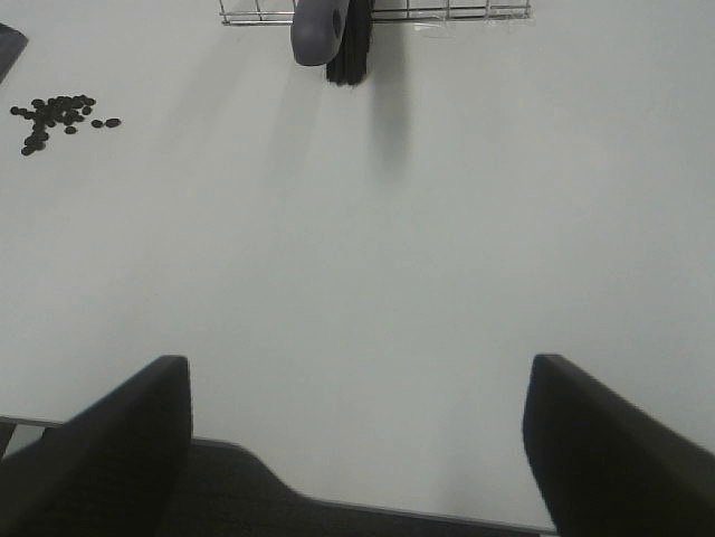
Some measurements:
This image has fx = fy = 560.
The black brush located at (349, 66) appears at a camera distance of 0.496 meters.
